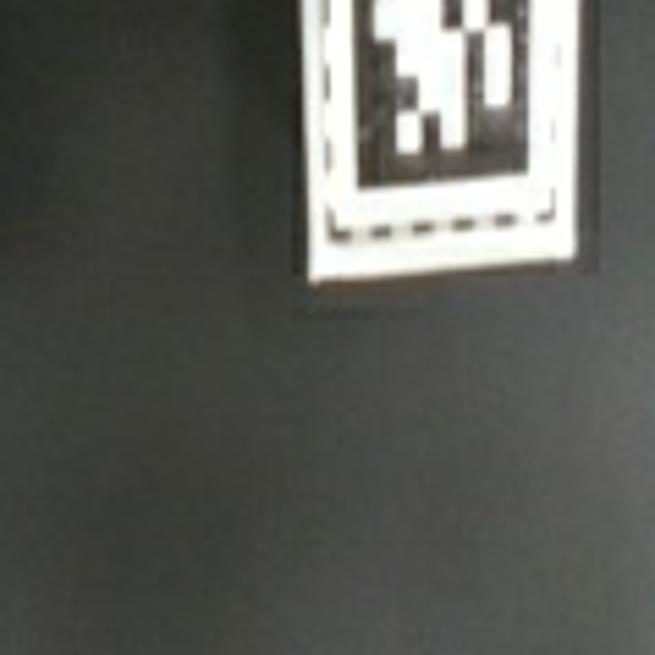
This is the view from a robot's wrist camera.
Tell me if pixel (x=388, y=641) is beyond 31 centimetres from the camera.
No.
